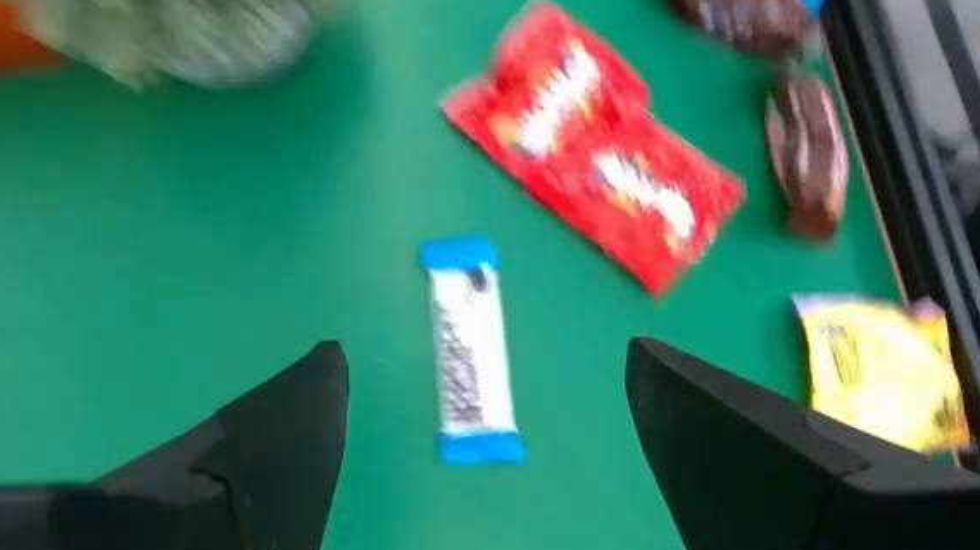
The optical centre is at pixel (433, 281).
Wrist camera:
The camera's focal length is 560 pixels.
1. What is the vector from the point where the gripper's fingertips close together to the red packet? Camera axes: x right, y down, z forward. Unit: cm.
(6.8, -8.3, 16.1)
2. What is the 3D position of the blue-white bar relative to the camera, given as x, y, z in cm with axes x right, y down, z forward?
(1.5, 3.4, 24.7)
